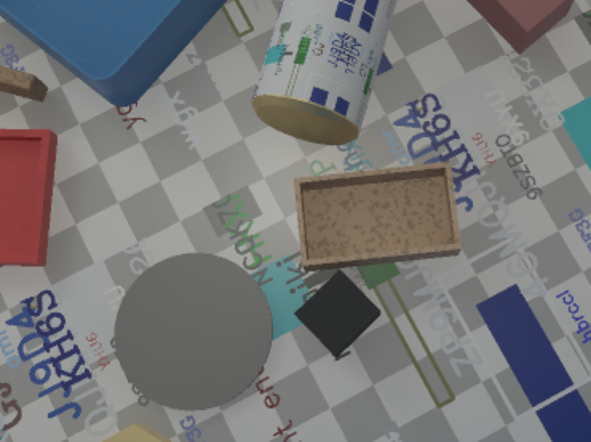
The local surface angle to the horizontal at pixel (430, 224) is 0 degrees.
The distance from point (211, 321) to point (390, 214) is 12.6 cm.
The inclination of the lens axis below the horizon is 76 degrees.
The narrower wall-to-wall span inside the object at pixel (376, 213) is 4.7 cm.
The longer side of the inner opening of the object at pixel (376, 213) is 8.8 cm.
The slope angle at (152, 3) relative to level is 0 degrees.
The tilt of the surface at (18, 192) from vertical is 90 degrees.
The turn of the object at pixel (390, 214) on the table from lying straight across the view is 5 degrees.
